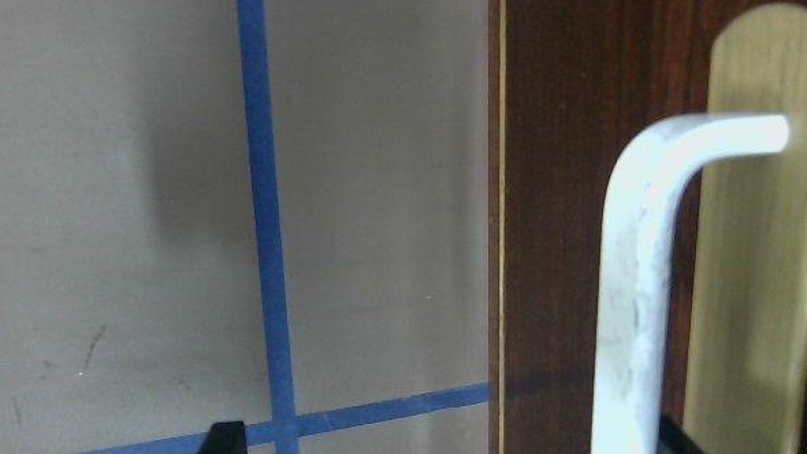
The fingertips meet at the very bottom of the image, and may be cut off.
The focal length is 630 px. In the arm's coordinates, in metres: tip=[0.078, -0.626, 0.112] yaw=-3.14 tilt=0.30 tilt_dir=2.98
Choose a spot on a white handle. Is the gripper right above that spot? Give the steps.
White handle: at (659, 162)
Going straight down, the gripper lands at: (335, 297)
Gap right in the picture ≈ 0.035 m
Gap up in the picture ≈ 0.070 m
Picture right, in the arm's axes = (cos(yaw), sin(yaw)) = (cos(-3.14), sin(-3.14)) = (-1.000, -0.002)
Picture up, in the arm's axes = (-sin(yaw), cos(yaw)) = (0.002, -1.000)
Move = gap right * picture right + gap up * picture up = 0.035 * (-1.000, -0.002) + 0.070 * (0.002, -1.000) = (-0.035, -0.070) m
New position = tip + move = (0.078, -0.626) + (-0.035, -0.070) = (0.043, -0.696) m
Distance to move = sqrt((-0.035)^2 + (-0.070)^2) = 0.078 m
Lined up (within 0.02 m)? 0.078 >= 0.02, so no
